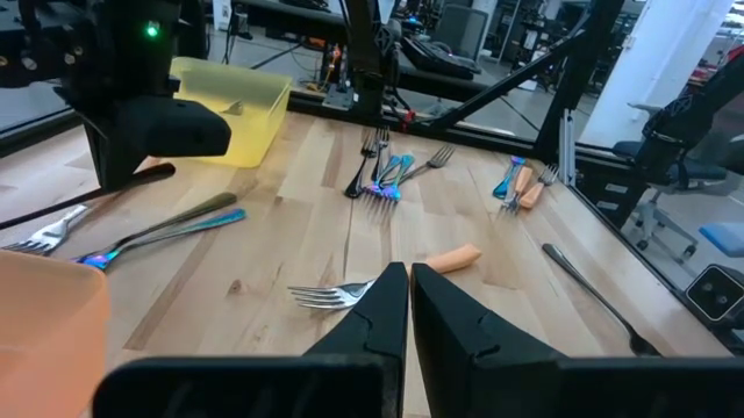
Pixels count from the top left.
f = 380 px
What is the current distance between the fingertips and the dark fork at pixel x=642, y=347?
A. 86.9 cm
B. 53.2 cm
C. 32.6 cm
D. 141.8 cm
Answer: C
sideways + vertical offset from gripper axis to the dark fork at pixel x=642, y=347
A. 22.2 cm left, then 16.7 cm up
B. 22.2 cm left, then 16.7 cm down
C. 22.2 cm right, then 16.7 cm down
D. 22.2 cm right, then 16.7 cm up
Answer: C
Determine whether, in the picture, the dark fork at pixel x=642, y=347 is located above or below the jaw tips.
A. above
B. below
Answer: B
